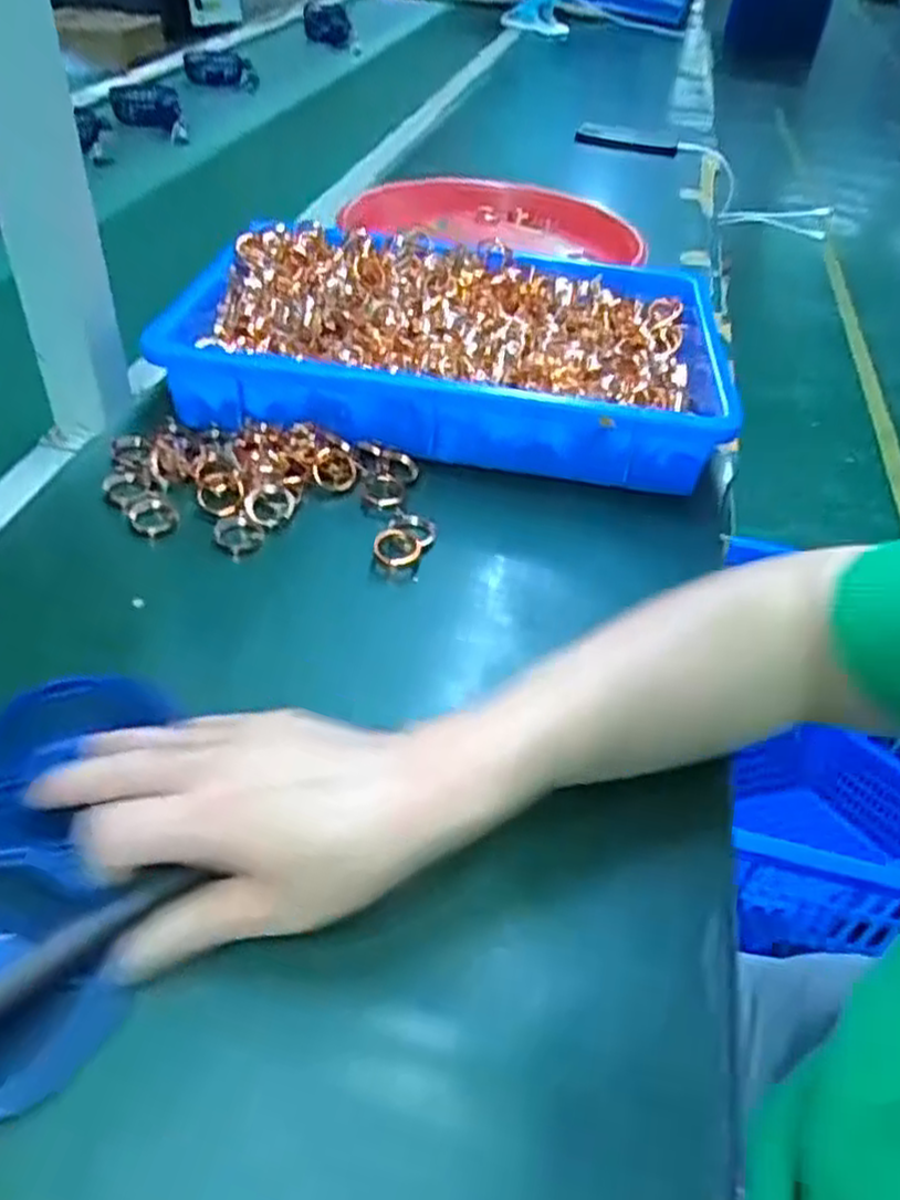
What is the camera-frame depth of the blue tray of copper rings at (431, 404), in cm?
61.2
